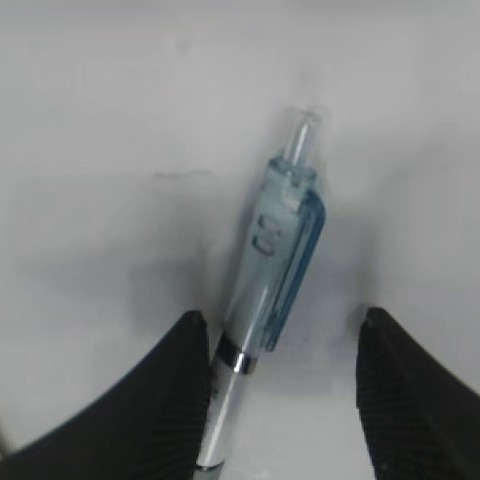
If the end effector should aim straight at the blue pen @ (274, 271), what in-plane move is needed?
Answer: Left 0.1 centimetres and up 1.8 centimetres
